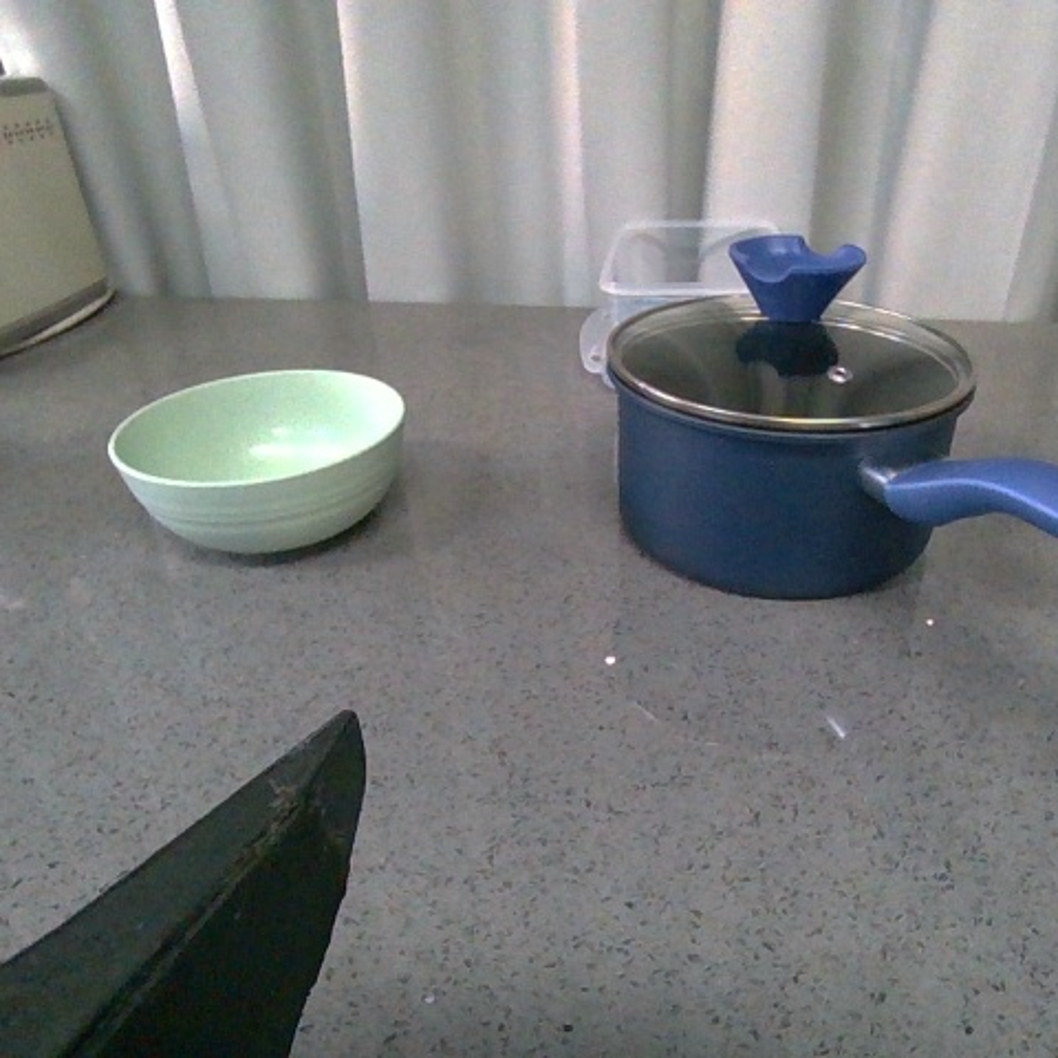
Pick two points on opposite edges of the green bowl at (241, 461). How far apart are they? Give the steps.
Physical size ≈ 12.3 cm
Edges: (113, 461), (397, 461)
Size in pixels = 397 − 113 = 284 px
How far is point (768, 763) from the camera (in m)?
0.31
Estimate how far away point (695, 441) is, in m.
0.36
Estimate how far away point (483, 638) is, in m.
0.37
